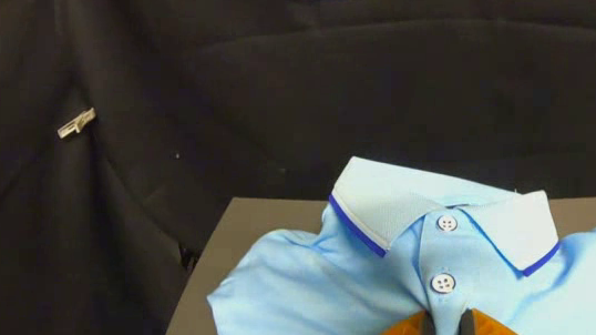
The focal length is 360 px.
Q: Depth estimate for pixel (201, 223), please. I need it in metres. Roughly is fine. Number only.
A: 1.09
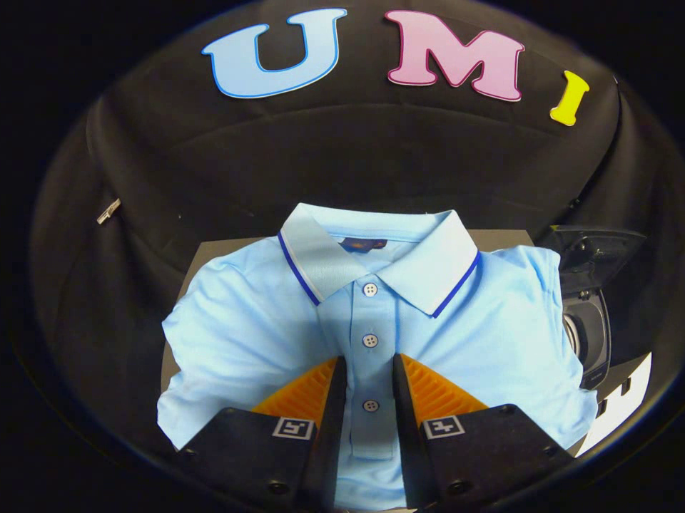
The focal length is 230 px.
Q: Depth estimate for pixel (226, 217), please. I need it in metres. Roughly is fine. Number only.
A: 0.72
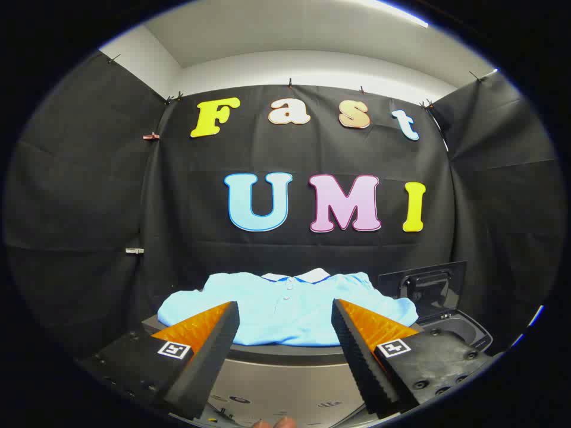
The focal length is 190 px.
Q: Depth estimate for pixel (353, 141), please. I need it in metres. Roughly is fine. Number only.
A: 0.87
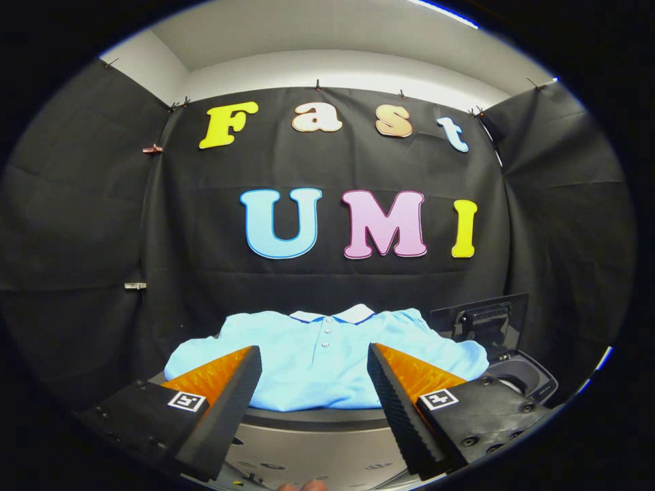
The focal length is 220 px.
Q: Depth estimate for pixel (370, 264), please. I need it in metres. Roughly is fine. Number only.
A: 0.86
